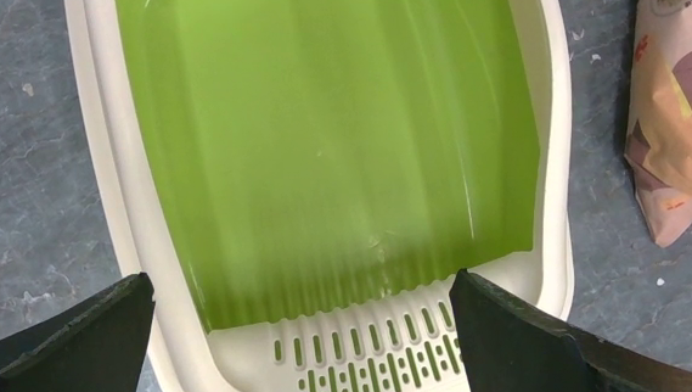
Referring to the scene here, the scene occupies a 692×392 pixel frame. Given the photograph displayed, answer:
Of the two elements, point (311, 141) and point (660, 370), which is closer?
point (660, 370)

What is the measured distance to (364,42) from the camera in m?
0.418

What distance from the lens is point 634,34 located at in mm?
478

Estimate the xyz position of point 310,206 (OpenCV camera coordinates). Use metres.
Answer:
(-0.028, 0.008, 0.404)

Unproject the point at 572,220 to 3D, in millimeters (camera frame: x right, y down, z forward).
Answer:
(191, 22, 458)

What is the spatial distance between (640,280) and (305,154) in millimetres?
314

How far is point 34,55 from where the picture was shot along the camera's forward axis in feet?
1.189

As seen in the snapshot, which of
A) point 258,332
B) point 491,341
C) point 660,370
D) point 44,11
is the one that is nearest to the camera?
point 660,370

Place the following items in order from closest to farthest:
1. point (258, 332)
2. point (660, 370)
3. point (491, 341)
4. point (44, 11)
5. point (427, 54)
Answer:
point (660, 370) < point (491, 341) < point (258, 332) < point (44, 11) < point (427, 54)

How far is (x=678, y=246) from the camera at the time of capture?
0.482m

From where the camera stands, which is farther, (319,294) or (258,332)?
(319,294)

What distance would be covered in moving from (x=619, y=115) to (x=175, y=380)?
1.370 feet

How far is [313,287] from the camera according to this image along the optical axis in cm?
40.1

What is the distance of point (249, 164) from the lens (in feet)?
1.293

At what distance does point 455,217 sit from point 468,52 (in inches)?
4.96

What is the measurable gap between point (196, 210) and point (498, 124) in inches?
8.99

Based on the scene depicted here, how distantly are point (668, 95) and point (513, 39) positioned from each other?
16.1 cm

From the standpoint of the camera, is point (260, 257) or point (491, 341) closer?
point (491, 341)

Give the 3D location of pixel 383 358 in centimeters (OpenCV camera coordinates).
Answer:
(2.3, 10.0, 32.2)

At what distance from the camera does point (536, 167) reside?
0.332m

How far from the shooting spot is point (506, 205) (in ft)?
1.280

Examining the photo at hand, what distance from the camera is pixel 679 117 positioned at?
0.403 meters

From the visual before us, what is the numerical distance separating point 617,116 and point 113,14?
0.413m
